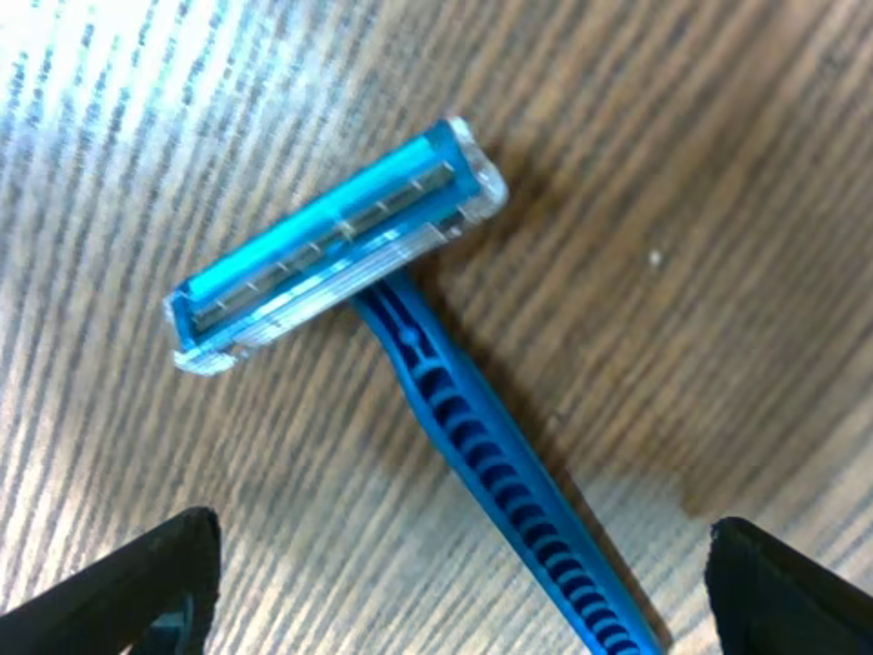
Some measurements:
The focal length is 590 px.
### Lateral offset direction of the blue disposable razor at (x=335, y=246) relative to the TCP: left or right? Tell me briefly.
The blue disposable razor at (x=335, y=246)? left.

### Does pointing the jaws straight at the blue disposable razor at (x=335, y=246) require an upward or a downward shift in the gripper camera image? Answer in a sentence.
Head up to aim at the blue disposable razor at (x=335, y=246).

